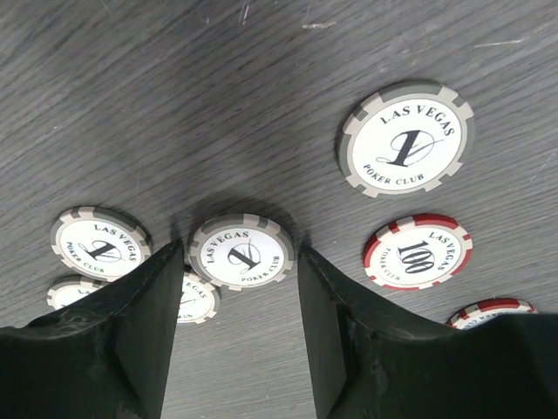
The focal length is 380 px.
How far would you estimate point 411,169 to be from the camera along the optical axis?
0.403ft

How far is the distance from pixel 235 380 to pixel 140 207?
0.446 ft

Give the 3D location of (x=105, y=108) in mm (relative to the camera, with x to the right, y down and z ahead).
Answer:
(-52, -30, 109)

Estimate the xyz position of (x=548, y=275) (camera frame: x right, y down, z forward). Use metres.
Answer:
(0.109, 0.027, 0.162)

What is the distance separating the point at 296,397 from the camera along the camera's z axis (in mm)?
237

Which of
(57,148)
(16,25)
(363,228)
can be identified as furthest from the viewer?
(363,228)

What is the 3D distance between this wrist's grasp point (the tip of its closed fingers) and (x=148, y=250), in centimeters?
3.5

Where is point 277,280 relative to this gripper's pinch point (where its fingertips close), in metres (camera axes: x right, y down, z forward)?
(0.015, 0.013, 0.013)

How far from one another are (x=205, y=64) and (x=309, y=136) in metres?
0.038

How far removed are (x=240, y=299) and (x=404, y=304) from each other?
2.92 inches

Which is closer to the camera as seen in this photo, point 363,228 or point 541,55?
point 541,55

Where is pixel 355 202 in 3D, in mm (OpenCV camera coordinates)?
(26, -2, 135)

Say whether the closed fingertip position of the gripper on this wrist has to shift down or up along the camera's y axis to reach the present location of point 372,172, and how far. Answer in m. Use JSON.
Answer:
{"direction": "up", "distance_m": 0.029}

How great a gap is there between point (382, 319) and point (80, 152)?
103mm

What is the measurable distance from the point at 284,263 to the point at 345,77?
0.239 ft

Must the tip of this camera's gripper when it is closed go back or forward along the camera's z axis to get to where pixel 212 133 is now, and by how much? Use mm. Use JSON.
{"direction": "back", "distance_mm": 33}

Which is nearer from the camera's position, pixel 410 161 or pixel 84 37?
pixel 84 37

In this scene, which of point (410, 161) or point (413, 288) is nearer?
point (410, 161)

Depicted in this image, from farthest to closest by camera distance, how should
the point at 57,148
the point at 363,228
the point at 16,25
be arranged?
the point at 363,228, the point at 57,148, the point at 16,25

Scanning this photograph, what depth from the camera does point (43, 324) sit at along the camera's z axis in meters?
0.067

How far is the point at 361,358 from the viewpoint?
0.065m

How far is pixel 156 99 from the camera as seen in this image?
10.8cm

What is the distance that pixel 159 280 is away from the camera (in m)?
0.103

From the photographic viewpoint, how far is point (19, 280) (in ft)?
0.523

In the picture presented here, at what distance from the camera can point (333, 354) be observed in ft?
0.276

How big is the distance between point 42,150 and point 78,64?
0.035 meters

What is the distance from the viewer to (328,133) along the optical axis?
0.383 feet
